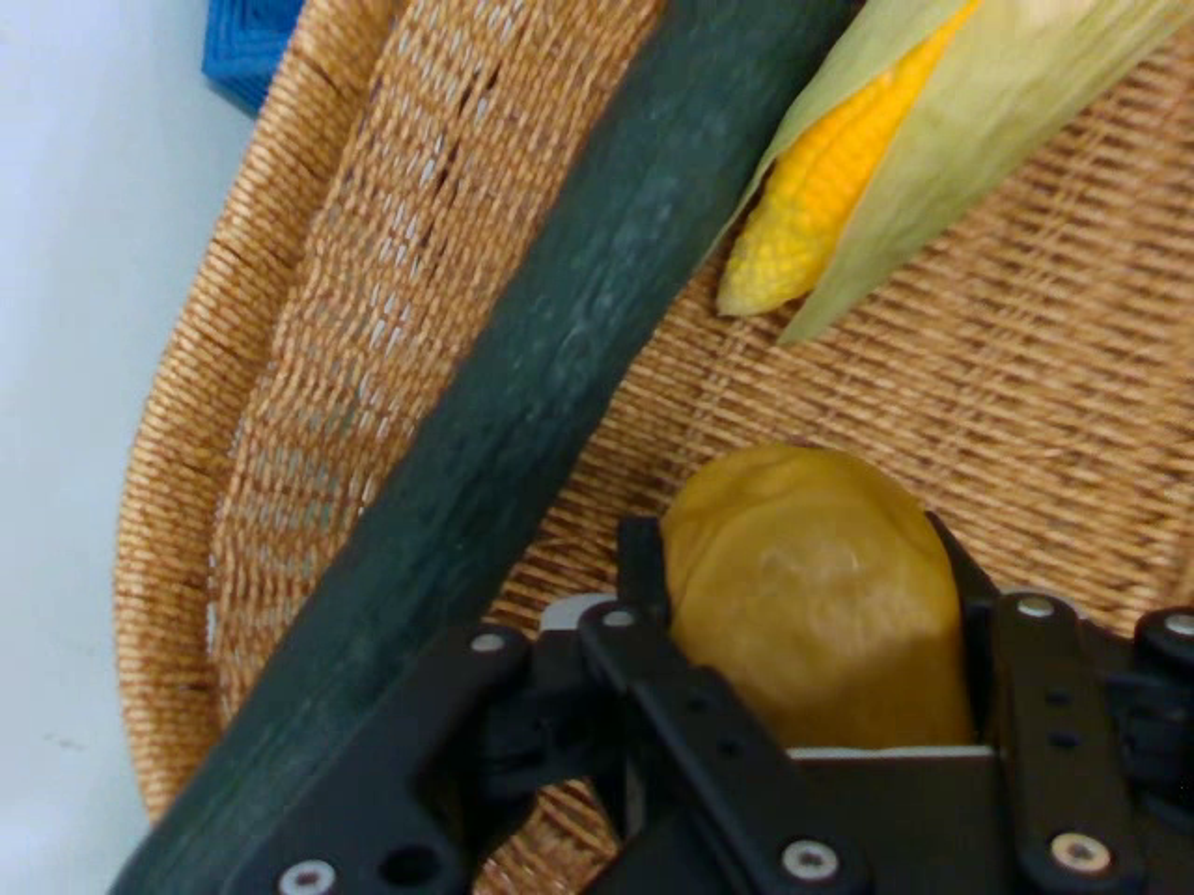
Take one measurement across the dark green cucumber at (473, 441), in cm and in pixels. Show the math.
Physical span ~ 3.3 cm
Endpoints: (429, 414), (555, 493)
Span in pixels = sqrt((555 - 429)**2 + (493 - 414)**2) = 149 px
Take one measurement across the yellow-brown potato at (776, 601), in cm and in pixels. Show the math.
Physical span ~ 4.0 cm
Endpoints: (670, 611), (954, 585)
Span in pixels = sqrt((954 - 670)**2 + (611 - 585)**2) = 285 px
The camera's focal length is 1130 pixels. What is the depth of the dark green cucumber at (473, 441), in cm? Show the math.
Depth = focal length * physical span / span in pixels = 1130 * 3.3 / 149 = 25.0 cm
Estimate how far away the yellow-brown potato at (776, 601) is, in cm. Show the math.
Depth = focal length * physical span / span in pixels = 1130 * 4.0 / 285 = 15.9 cm
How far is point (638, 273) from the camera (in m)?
0.250
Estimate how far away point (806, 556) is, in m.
0.156
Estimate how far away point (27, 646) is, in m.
0.430
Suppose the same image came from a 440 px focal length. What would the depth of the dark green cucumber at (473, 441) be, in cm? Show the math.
Depth = focal length * physical span / span in pixels = 440 * 3.3 / 149 = 9.7 cm
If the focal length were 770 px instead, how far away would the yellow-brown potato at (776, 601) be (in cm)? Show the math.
Depth = focal length * physical span / span in pixels = 770 * 4.0 / 285 = 10.8 cm
